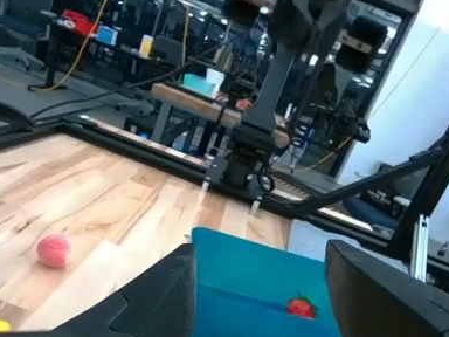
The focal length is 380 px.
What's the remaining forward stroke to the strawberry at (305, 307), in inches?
10.5 inches more.
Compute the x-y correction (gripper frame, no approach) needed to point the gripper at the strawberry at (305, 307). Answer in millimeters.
Move the gripper 81 millimeters right and 216 millimeters down.
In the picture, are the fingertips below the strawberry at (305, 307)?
No.
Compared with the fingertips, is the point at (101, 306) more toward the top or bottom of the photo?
The point at (101, 306) is closer to the bottom edge than the fingertips.
